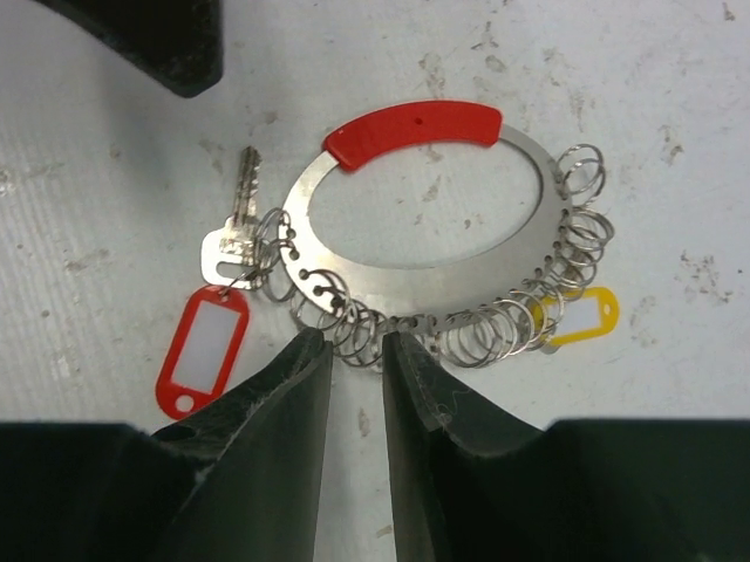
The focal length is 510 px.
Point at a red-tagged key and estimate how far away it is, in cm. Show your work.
Pixel: (212, 327)
Edge pixels: (172, 342), (233, 365)
Size in the image = √((233 - 172)² + (365 - 342)²) = 65 px
Actual size ≈ 2.2 cm
Depth = focal length × actual size / size in the image = 510 × 2.2 / 65 = 17.3 cm
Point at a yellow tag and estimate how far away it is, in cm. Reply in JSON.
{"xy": [591, 315], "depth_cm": 23.1}
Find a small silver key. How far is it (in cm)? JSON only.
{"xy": [229, 242], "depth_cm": 18.4}
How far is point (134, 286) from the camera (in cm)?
17.3
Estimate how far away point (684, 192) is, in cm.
25.6
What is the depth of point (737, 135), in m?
0.272
